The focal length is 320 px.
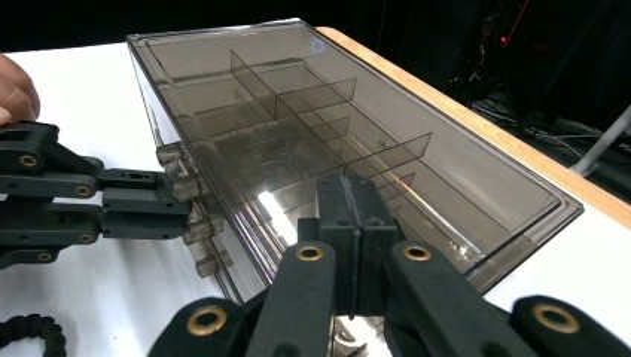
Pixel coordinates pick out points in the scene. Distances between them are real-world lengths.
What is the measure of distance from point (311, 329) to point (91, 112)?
0.35m

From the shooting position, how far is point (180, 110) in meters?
0.15

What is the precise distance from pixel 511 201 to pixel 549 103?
208.9 centimetres

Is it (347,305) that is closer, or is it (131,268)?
(347,305)

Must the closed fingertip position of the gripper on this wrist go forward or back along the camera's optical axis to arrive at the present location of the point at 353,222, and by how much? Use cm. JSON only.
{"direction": "back", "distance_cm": 3.4}

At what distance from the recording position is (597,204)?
316 mm

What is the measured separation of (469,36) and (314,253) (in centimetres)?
177.4

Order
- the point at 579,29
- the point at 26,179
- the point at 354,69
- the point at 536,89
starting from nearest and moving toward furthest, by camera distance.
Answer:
1. the point at 26,179
2. the point at 354,69
3. the point at 579,29
4. the point at 536,89

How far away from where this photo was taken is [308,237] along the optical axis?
3.32 inches

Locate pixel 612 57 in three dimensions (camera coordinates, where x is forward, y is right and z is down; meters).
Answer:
(1.565, 1.446, -0.589)

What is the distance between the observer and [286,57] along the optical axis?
26.9 cm

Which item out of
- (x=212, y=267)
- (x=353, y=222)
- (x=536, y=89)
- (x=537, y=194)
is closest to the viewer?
(x=353, y=222)

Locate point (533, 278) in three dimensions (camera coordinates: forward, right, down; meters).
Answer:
(0.230, 0.156, 0.072)

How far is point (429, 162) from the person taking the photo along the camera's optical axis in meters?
0.20

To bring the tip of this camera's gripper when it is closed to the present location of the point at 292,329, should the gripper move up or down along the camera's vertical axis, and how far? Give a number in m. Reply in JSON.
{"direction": "down", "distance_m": 0.016}

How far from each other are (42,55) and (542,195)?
51.0 cm

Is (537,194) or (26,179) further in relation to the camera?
(537,194)

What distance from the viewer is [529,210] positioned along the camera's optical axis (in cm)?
15.4

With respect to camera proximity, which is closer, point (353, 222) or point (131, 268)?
point (353, 222)

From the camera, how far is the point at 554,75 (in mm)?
1302

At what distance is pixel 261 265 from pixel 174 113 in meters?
0.10

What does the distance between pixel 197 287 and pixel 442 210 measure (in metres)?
0.16

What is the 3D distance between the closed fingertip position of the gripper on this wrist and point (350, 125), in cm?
14.2

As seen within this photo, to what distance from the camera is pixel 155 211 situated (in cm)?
16.0

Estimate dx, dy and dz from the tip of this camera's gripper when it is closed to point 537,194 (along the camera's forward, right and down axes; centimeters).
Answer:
(3.7, 9.5, 0.1)

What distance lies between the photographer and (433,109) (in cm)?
18.8

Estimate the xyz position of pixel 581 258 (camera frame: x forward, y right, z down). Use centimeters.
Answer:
(24.8, 20.6, 6.2)
